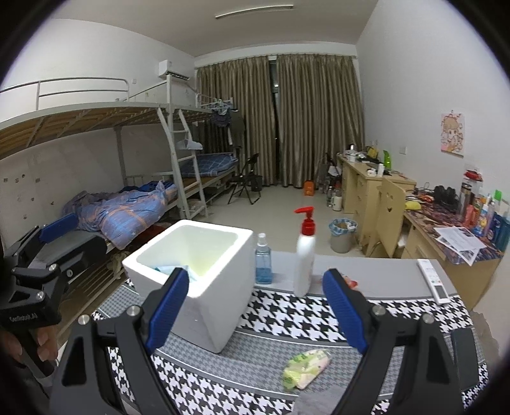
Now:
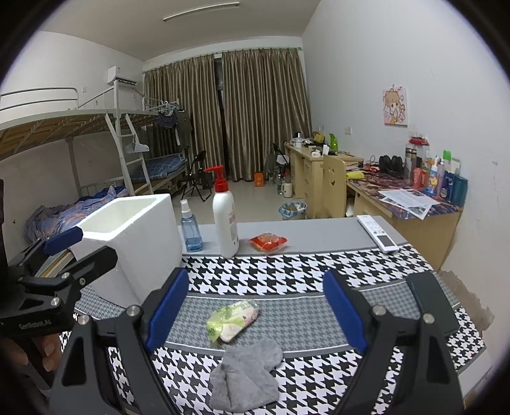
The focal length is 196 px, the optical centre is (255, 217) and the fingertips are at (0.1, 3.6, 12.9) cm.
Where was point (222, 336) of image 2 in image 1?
[299, 385]
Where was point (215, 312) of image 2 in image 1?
[294, 361]
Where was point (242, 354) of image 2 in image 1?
[313, 400]
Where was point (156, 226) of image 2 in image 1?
[237, 270]
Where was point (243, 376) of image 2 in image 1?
out of view
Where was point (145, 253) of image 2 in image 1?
[225, 300]
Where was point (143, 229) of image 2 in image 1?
[226, 277]
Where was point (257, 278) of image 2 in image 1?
[328, 323]
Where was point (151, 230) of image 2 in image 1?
[233, 275]
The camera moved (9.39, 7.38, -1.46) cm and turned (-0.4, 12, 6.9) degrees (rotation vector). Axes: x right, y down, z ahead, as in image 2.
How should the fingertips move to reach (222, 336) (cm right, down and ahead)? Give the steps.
In image 1: (299, 385)
Lens distortion: too large to triangulate
Depth ≈ 22.9 cm
Right of the camera ≈ -4.5 cm
Down from the camera ≈ 16.3 cm
From the fingertips = (right, down, depth) - fingertips = (-4.5, 16.3, 22.9) - (0.1, 3.6, 12.9) = (-4.6, 12.7, 10.0) cm
Is that point where the fingertips would close? no
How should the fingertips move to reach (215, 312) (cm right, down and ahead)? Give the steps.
In image 1: (294, 361)
Lens distortion: too large to triangulate
Depth ≈ 26.6 cm
Right of the camera ≈ -5.9 cm
Down from the camera ≈ 14.2 cm
From the fingertips = (right, down, depth) - fingertips = (-5.9, 14.2, 26.6) - (0.1, 3.6, 12.9) = (-6.0, 10.6, 13.7) cm
Is that point where the fingertips would close? no
